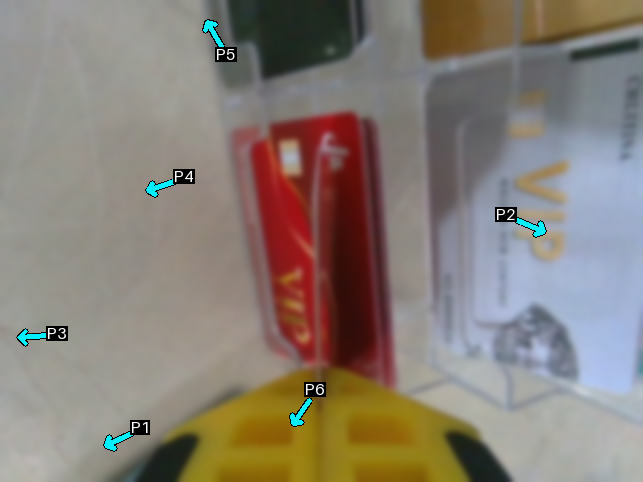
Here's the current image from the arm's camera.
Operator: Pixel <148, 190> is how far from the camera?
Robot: 13.6 cm
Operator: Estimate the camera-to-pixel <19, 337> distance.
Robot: 12.9 cm
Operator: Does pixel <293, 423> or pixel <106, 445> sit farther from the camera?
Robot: pixel <106, 445>
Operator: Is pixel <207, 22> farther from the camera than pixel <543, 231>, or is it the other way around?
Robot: pixel <207, 22>
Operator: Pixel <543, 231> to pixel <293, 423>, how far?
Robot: 8.6 cm
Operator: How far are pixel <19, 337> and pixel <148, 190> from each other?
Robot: 6.4 cm
